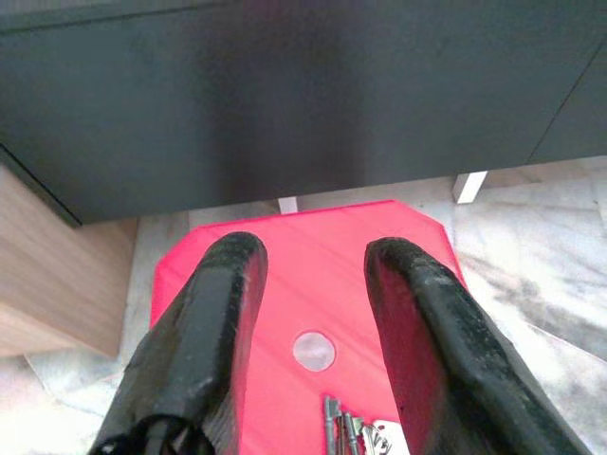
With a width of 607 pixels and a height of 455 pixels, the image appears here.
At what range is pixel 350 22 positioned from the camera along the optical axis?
40.8 cm

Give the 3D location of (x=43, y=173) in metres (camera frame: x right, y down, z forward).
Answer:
(-0.371, -0.071, 0.544)

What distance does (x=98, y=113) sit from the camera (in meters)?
0.470

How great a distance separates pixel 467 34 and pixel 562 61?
0.150 m

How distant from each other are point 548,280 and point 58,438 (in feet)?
3.252

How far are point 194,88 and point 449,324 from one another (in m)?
0.459

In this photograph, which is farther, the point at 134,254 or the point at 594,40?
the point at 134,254

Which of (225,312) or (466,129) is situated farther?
(466,129)

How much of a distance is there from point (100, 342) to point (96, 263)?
0.148m

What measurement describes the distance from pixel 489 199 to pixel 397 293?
3.051 ft

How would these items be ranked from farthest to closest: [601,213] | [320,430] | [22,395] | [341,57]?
[601,213], [22,395], [341,57], [320,430]

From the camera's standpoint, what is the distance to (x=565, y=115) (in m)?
0.565

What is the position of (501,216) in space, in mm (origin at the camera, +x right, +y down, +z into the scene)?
(457, -16, 872)

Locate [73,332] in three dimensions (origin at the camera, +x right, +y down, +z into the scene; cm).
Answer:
(-38.4, 18.3, 63.8)

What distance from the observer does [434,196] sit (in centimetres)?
91.5

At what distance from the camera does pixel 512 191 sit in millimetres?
907

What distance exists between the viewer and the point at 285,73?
45.2 cm

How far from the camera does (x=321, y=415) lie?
269 mm

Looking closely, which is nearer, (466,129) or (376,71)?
(376,71)

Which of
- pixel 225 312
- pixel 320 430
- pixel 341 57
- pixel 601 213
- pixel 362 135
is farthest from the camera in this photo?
pixel 601 213

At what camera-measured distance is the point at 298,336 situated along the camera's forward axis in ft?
0.990

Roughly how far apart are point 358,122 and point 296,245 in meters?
0.257

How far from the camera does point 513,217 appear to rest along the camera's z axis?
869 mm
